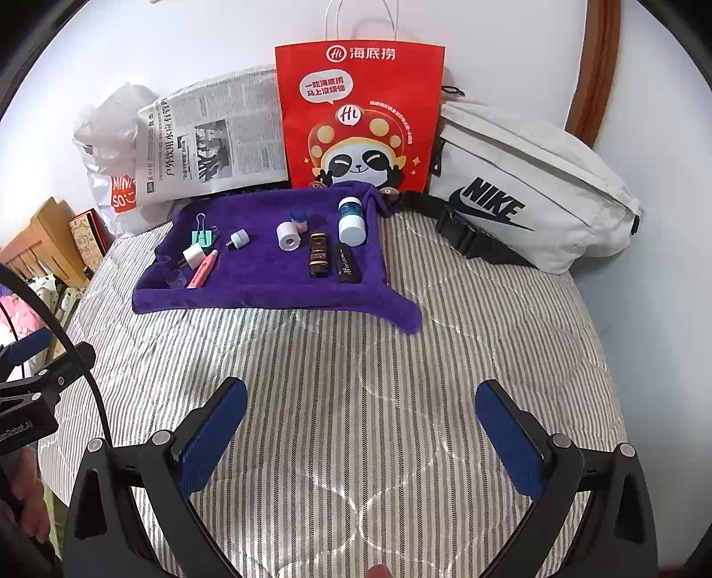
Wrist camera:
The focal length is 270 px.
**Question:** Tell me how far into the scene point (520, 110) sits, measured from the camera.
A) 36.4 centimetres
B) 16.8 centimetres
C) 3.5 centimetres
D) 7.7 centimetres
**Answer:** A) 36.4 centimetres

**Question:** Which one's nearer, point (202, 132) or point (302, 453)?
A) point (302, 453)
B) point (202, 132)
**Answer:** A) point (302, 453)

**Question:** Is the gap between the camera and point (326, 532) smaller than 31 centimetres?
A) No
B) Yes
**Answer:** B) Yes

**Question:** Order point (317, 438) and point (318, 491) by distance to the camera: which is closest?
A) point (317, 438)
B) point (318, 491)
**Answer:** B) point (318, 491)

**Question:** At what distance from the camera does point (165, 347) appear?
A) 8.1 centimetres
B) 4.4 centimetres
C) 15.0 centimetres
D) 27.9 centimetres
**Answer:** D) 27.9 centimetres

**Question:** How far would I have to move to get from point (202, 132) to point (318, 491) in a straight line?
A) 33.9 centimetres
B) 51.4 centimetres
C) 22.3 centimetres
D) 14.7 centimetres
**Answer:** B) 51.4 centimetres

